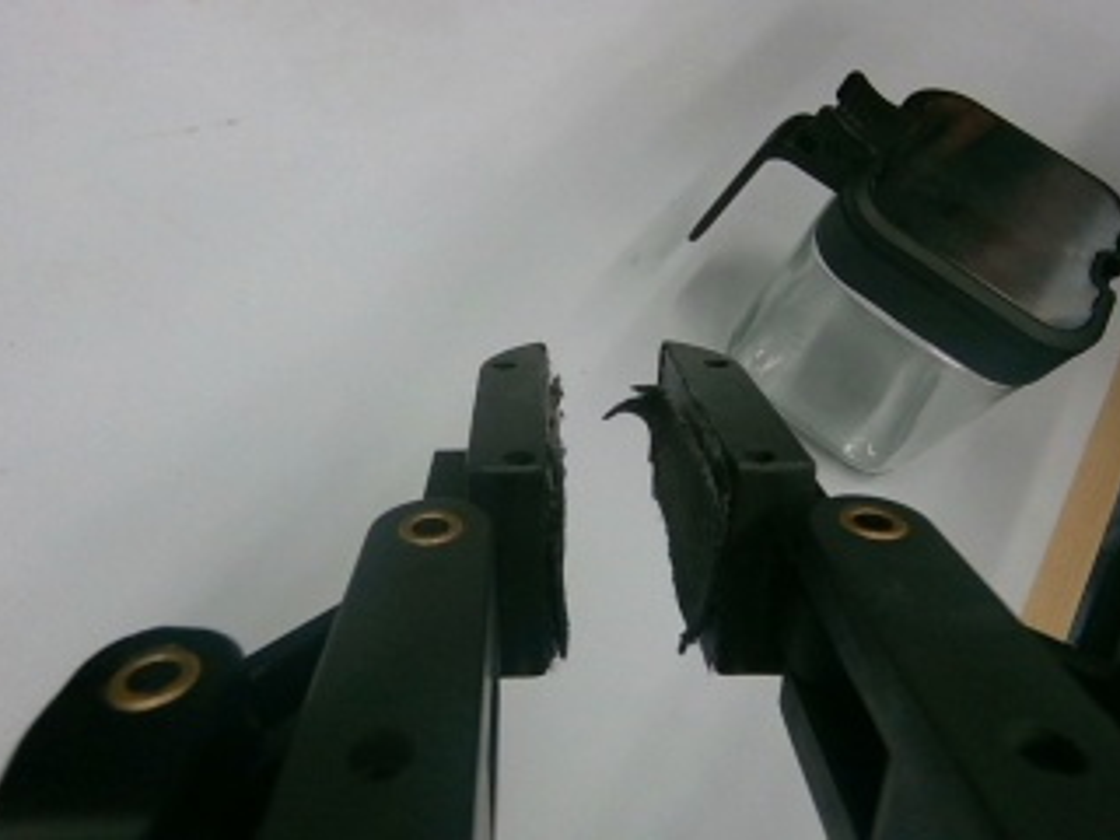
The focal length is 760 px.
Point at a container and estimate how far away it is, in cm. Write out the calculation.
Pixel: (929, 278)
Edge pixels: (811, 112), (1008, 393)
Size in pixels = √((1008 − 811)² + (393 − 112)²) = 343 px
Actual size ≈ 9.3 cm
Depth = focal length × actual size ÷ size in pixels = 760 × 9.3 ÷ 343 = 20.6 cm
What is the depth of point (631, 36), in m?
0.344
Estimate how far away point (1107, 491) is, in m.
0.289
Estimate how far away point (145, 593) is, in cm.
19.7
